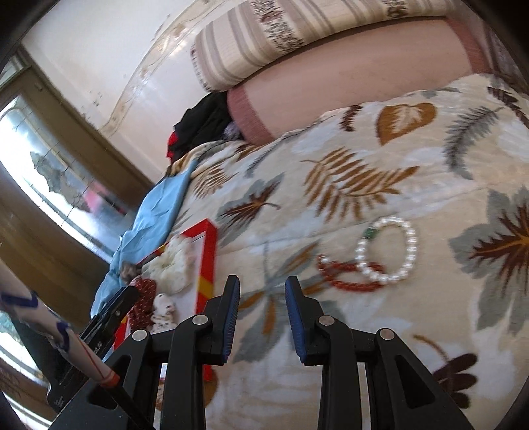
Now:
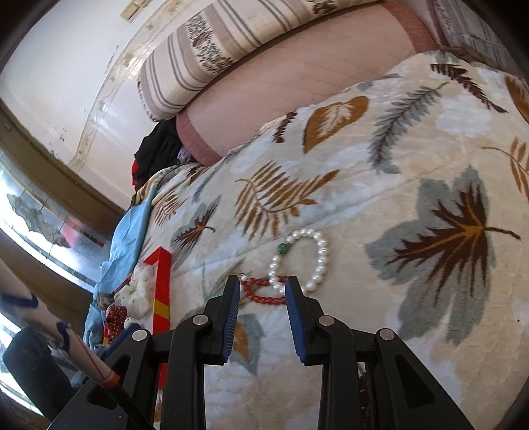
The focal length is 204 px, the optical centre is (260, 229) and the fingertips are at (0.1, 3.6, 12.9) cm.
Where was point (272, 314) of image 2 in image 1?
[356, 302]
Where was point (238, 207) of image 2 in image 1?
[308, 187]
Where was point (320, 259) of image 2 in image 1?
[411, 248]
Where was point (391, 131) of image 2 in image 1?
[461, 141]
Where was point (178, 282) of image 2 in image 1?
[228, 260]
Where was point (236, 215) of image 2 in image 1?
[306, 195]
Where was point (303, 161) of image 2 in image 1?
[380, 152]
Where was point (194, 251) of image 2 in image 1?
[252, 227]
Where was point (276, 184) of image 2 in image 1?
[353, 169]
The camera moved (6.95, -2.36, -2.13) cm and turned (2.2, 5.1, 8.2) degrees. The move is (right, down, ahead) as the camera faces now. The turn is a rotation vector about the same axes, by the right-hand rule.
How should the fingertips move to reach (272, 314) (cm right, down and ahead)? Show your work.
Match in image 1: (356, 302)
Lens distortion: too large to triangulate
Depth ≈ 18.4 cm
Right of the camera ≈ 1.1 cm
Down from the camera ≈ 8.3 cm
Offset = (right, down, depth) − fingertips = (1.1, 8.3, 18.4) − (0.1, 3.6, 12.9) = (1.0, 4.7, 5.5) cm
Would closing now pinch that exact spot? no
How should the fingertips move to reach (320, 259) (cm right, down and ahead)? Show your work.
Match in image 1: (411, 248)
Lens distortion: too large to triangulate
Depth ≈ 18.2 cm
Right of the camera ≈ 5.6 cm
Down from the camera ≈ 2.8 cm
Offset = (right, down, depth) − fingertips = (5.6, 2.8, 18.2) − (0.1, 3.6, 12.9) = (5.5, -0.8, 5.3) cm
Would closing now pinch that exact spot? no
